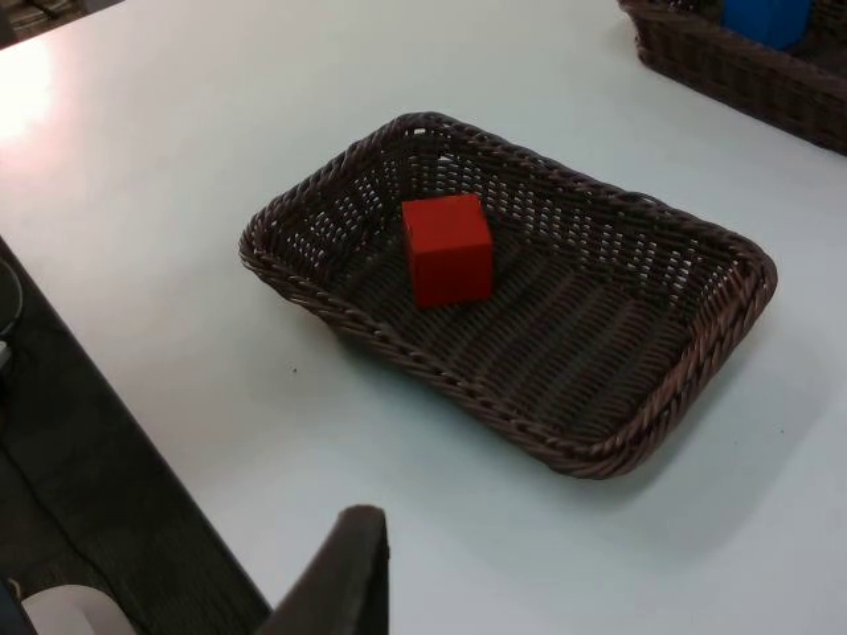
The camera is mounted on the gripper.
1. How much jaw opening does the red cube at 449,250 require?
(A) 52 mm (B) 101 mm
A
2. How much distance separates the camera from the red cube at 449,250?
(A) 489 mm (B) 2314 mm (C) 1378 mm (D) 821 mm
A
